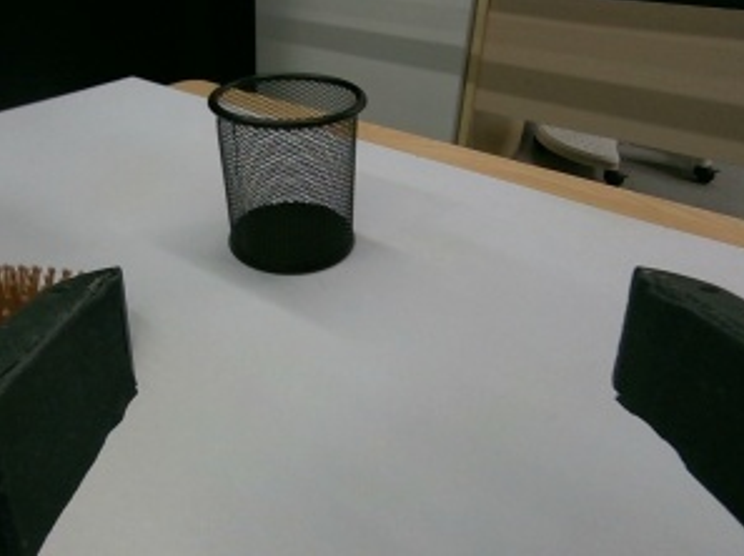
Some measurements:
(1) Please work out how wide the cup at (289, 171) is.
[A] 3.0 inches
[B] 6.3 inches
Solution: A
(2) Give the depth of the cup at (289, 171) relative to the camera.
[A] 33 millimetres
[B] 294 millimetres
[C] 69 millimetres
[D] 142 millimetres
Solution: B
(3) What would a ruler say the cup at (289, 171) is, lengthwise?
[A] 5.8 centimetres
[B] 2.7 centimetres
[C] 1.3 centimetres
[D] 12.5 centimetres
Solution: D
